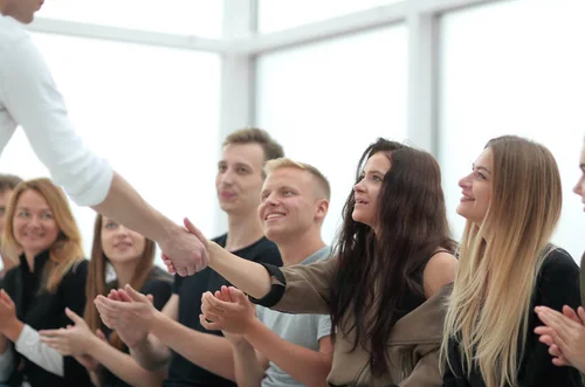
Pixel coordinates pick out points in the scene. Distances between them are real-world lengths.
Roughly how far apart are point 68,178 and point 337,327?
3.38ft

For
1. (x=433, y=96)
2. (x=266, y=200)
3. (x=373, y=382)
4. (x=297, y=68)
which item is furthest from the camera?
(x=297, y=68)

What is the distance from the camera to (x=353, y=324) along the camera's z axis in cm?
274

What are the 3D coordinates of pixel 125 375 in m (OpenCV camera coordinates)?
(-0.60, 0.65, 3.65)

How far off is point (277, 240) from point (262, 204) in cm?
13

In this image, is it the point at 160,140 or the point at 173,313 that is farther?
the point at 160,140

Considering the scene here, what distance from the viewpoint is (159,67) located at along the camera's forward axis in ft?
19.2

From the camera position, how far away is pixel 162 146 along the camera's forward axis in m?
5.85

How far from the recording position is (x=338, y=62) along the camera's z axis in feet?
18.1

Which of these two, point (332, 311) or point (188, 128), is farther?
point (188, 128)

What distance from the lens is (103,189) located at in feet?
6.89

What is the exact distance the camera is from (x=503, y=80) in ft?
15.1

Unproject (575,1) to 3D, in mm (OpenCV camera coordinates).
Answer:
(1193, -810, 4280)

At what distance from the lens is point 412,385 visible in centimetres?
254

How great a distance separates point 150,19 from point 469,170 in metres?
2.15

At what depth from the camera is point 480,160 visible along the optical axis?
8.46 feet

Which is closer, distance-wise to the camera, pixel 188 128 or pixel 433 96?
pixel 433 96

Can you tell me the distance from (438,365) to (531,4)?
94.0 inches

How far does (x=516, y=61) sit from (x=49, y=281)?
224cm

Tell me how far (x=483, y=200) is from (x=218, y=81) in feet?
12.1

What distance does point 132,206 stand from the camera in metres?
2.18

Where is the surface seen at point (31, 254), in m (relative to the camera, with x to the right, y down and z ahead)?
(-1.10, 0.26, 4.31)

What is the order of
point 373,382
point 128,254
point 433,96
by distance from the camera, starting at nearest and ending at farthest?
point 373,382 < point 128,254 < point 433,96
